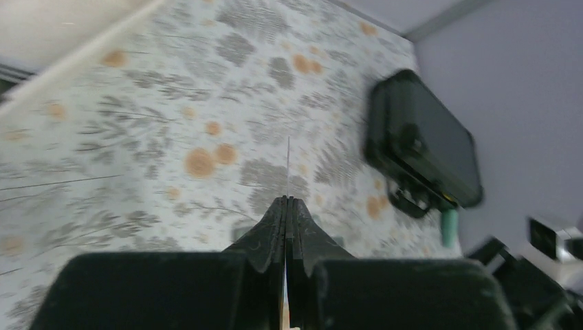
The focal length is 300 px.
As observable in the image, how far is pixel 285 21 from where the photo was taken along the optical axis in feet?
1.808

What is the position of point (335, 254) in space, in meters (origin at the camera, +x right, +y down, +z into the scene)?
(0.011, 0.023, 0.079)

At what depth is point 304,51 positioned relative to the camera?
56.8cm

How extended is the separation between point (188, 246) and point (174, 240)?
18mm

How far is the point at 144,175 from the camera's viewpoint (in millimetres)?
335

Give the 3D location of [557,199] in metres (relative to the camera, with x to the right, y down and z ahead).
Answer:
(0.611, 0.073, 0.674)

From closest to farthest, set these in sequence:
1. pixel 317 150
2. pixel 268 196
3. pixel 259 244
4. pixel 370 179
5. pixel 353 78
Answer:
1. pixel 259 244
2. pixel 268 196
3. pixel 317 150
4. pixel 370 179
5. pixel 353 78

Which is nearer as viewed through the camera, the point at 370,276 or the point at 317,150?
the point at 370,276

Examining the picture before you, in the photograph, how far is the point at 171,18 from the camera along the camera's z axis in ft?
1.311

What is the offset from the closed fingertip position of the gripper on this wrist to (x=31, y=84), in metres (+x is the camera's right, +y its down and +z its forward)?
(-0.211, -0.087, 0.090)

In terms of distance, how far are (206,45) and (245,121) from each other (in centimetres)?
12.2

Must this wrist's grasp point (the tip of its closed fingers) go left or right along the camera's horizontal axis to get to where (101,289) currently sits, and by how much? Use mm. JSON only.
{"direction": "left", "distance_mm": 18}

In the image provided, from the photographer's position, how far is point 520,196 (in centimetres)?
72.2

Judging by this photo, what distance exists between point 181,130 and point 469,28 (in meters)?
0.821

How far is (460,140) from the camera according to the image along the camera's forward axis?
699mm

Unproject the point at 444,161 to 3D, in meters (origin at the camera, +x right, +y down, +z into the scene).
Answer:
(0.308, -0.014, 0.597)

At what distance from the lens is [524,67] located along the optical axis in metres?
0.710

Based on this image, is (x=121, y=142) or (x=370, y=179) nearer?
(x=121, y=142)

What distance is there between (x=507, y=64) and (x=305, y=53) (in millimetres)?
542

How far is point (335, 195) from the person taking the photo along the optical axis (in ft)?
1.756

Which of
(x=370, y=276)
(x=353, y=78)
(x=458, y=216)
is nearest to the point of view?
(x=370, y=276)

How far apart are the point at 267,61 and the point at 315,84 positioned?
0.367 feet

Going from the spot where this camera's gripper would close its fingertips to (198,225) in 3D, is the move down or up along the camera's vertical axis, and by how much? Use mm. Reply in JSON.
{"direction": "down", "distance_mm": 51}

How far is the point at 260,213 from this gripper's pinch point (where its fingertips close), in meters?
0.283

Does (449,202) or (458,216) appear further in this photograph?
(458,216)

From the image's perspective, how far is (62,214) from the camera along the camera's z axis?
28.0cm

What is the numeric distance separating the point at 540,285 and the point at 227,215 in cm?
36.4
